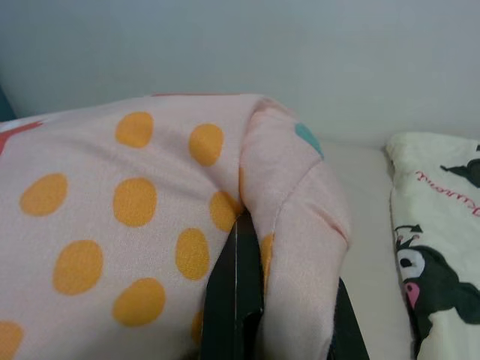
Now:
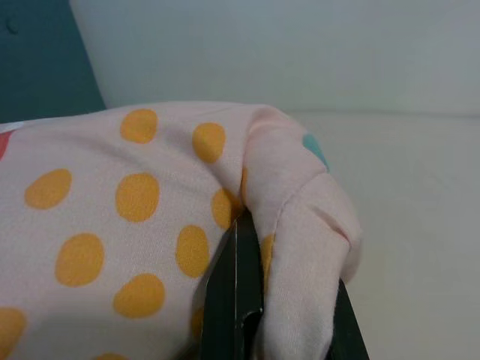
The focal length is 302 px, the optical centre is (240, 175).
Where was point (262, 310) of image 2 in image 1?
on the gripper
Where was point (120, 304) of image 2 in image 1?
moved
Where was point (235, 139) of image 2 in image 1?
moved
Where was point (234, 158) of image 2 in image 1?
moved
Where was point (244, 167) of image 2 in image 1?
moved
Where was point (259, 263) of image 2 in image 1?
on the gripper
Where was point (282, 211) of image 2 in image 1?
moved
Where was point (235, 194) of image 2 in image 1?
moved
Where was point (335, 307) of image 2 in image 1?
on the gripper
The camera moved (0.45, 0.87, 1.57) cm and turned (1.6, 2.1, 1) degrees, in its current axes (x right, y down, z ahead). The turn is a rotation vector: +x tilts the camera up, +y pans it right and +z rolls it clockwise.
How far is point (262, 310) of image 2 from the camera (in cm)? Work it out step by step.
Match in image 1: it moves with the camera, so can't triangulate
Depth by eye ≈ 6.3 cm
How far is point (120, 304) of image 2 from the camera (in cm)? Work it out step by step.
Match in image 1: it moved, so can't triangulate
Depth by eye ≈ 7.5 cm
